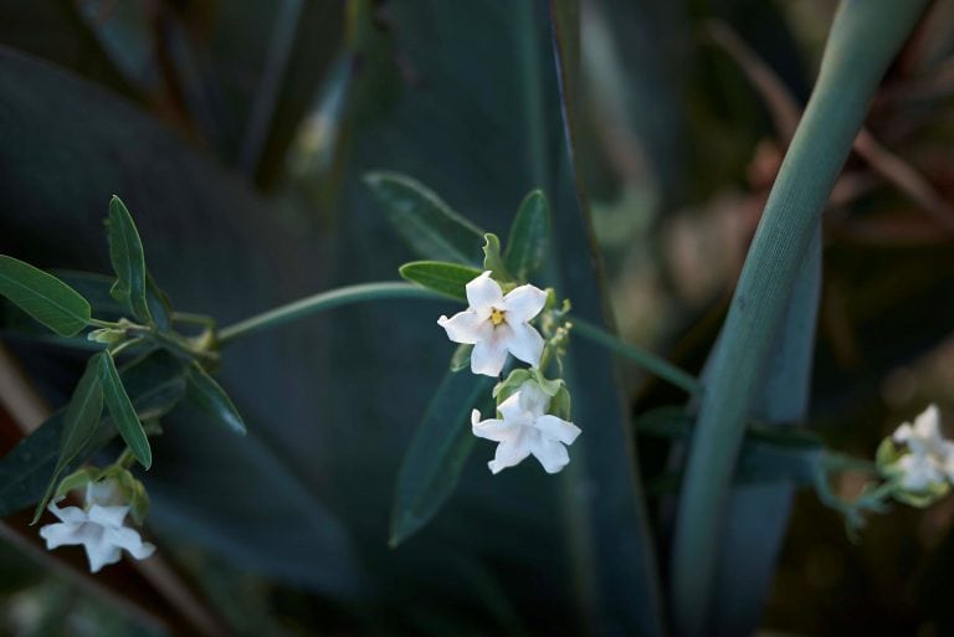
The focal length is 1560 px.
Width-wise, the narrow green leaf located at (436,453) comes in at 13 millimetres.
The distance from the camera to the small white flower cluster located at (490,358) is 308 millimetres.
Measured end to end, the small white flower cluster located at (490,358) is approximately 42 millimetres.
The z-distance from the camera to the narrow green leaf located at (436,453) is 349 millimetres.
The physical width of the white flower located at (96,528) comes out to 24 millimetres.
